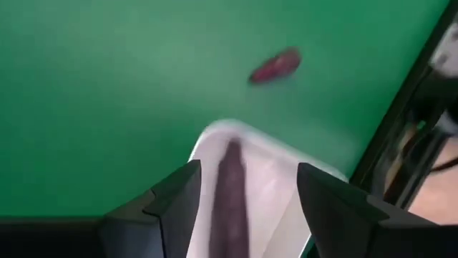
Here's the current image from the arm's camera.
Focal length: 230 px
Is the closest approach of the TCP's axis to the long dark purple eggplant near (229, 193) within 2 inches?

No.

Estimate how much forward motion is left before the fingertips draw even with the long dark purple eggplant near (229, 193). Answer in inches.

About 4.7 inches.

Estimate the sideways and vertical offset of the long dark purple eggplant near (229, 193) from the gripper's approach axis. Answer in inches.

Left by 0.5 inches; down by 4.0 inches.

